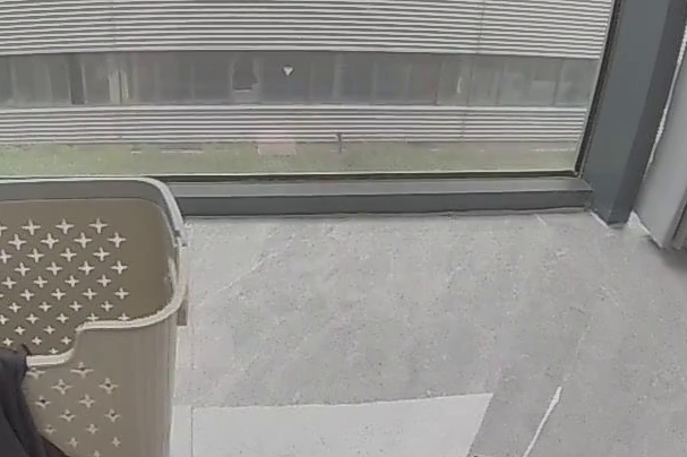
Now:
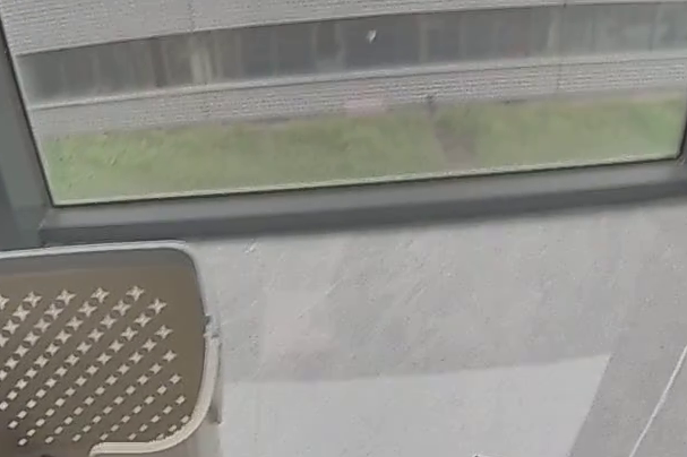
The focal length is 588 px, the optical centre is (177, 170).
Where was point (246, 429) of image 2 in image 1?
[182, 378]
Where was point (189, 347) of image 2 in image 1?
[145, 280]
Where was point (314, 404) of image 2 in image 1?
[244, 361]
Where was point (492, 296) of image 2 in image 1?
[405, 279]
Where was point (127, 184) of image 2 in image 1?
[65, 164]
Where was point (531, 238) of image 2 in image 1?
[439, 233]
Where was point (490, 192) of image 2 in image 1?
[403, 192]
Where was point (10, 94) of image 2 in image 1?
out of view
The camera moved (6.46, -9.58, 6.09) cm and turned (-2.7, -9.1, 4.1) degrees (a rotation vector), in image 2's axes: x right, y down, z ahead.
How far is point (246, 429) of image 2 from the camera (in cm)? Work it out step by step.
Match in image 1: (182, 378)
Lens distortion: too large to triangulate
Depth: about 78.0 cm
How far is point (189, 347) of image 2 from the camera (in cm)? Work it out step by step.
Match in image 1: (145, 280)
Lens distortion: small
Without the rotation = (145, 280) rotated by (2.7, 9.1, -4.1) degrees = (245, 251)
Shift in y = 251 - 347 = -96 px
Pixels from centre = 251 - 170 = 81 px
Depth = (focal length * move down - pixels from centre * move ahead) / shift = (588 * (-9.58) - 81 * 6.09) / (-96) = (-5633.04 - 493.29) / (-96) = -6126.33 / (-96) = 63.8 cm
